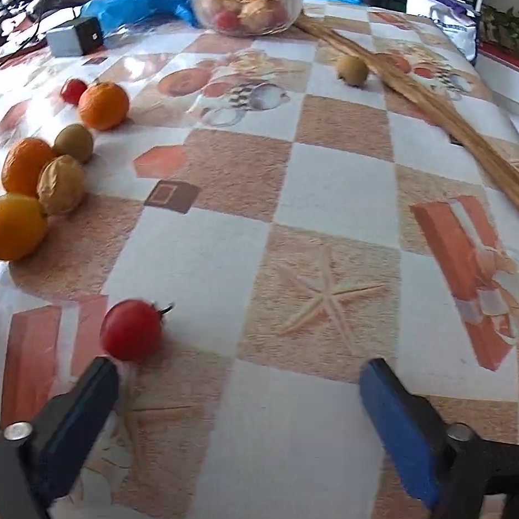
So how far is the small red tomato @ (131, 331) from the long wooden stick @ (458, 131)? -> 23.5 centimetres
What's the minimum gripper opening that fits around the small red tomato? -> About 2.3 centimetres across.
